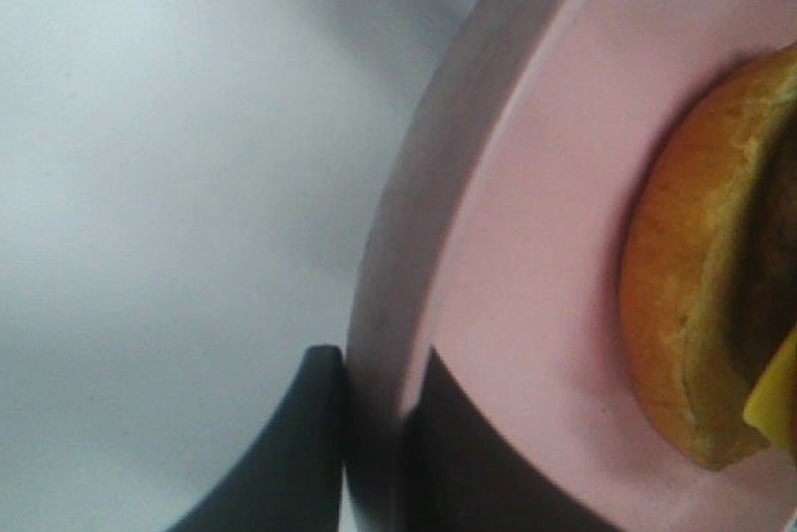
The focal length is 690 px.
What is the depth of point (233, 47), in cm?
22.0
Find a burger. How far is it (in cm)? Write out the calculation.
Location: (686, 279)
Endpoints: (708, 92), (708, 468)
Size in the image = 468 - 92 = 376 px
True size: about 8.1 cm
Distance from the camera = focal length * true size / size in the image = 690 * 8.1 / 376 = 14.9 cm
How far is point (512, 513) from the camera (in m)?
0.071
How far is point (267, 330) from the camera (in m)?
0.264
